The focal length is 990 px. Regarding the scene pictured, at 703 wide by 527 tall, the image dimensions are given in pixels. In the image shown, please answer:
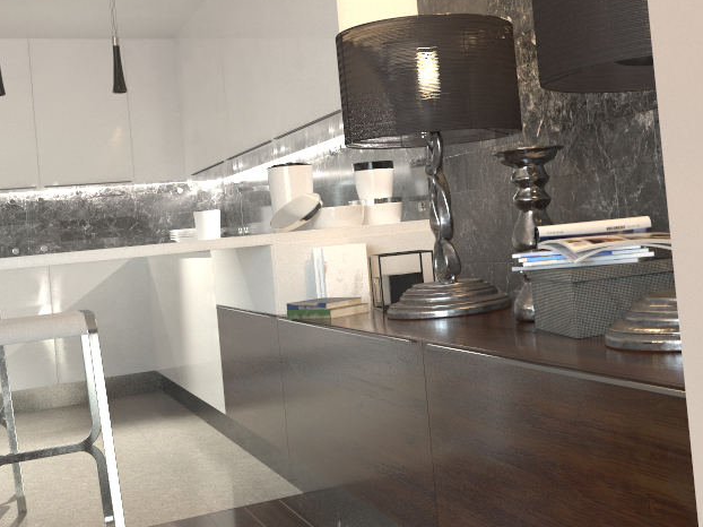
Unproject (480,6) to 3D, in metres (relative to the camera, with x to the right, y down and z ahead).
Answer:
(0.47, -0.94, 3.58)

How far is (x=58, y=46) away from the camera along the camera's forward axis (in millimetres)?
7221

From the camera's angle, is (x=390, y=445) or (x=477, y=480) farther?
(x=390, y=445)

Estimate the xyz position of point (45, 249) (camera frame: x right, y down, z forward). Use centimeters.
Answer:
(-215, -11, 752)

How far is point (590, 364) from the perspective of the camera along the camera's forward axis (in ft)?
6.14

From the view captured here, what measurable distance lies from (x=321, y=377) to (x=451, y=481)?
3.41 feet

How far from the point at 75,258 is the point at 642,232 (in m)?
2.07

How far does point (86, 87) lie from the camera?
7.28 meters

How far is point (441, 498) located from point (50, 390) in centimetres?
498

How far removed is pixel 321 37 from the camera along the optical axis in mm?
4235

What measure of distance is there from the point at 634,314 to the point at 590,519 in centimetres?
44

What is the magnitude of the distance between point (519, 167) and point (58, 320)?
5.07ft

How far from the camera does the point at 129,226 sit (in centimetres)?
771

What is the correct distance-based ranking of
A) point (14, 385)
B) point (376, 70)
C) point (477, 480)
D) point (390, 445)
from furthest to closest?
point (14, 385), point (376, 70), point (390, 445), point (477, 480)

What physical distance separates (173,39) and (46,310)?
212cm

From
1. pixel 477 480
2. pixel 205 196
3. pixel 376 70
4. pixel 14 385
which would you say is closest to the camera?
pixel 477 480

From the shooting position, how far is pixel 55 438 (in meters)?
5.84

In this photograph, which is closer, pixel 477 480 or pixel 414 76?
pixel 477 480

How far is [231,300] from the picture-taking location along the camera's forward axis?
4690 millimetres

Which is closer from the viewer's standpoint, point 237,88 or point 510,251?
point 510,251

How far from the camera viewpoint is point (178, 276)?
5.99 metres

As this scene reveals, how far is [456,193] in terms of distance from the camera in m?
3.95

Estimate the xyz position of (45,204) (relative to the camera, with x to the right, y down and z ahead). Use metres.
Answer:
(-2.16, -0.44, 7.53)
